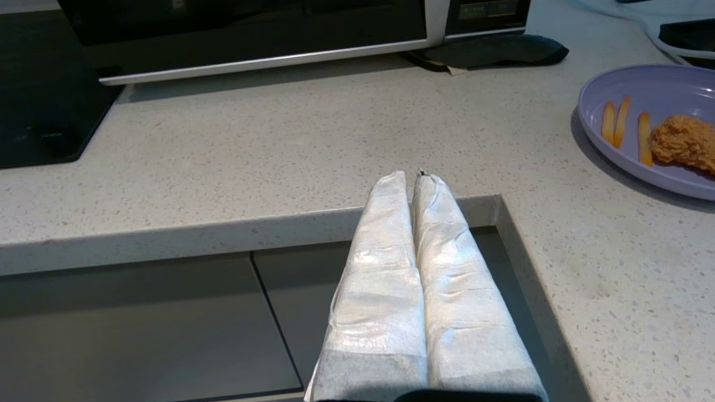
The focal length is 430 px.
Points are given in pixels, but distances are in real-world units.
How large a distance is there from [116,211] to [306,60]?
0.245 m

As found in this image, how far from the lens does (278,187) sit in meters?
0.364

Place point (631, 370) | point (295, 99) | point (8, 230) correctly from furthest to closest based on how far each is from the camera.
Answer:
point (295, 99), point (8, 230), point (631, 370)

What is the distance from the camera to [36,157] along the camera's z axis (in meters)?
0.424

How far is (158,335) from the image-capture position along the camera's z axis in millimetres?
467

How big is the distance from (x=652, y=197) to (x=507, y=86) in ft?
0.597

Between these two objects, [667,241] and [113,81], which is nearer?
[667,241]

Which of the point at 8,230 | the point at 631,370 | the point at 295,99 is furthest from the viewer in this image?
the point at 295,99

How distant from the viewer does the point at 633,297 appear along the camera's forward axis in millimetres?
267

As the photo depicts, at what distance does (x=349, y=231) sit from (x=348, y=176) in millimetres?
48

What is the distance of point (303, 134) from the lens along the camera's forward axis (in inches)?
16.39

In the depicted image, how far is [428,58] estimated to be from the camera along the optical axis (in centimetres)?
48.7

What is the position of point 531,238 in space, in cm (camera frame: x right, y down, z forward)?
(12.5, 2.7, 30.2)

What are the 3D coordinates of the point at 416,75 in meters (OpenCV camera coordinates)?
(0.065, -0.139, 0.475)

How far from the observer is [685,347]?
0.795 ft

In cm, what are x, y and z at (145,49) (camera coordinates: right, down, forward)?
(-22.2, -15.9, 45.2)

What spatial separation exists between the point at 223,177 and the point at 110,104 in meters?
0.209

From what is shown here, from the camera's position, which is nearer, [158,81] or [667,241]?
[667,241]

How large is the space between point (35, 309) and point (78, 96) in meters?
0.244

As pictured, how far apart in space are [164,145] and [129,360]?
0.268 m

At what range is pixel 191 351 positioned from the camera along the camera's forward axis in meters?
0.494

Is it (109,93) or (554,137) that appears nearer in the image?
(554,137)

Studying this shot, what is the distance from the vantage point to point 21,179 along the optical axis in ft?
1.332
